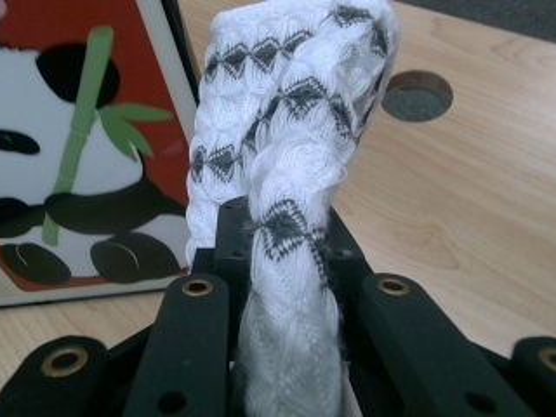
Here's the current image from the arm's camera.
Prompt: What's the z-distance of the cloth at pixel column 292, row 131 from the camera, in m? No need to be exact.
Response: I'd estimate 0.08 m.

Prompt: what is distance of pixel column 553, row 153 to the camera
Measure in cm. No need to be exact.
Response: Around 25 cm.

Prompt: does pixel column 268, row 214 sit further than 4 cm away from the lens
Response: yes

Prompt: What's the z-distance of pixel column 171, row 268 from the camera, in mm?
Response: Its depth is about 220 mm.

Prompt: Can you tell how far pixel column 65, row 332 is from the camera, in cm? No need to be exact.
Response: It's about 24 cm away.

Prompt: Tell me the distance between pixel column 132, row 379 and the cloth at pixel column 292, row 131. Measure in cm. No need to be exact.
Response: About 6 cm apart.

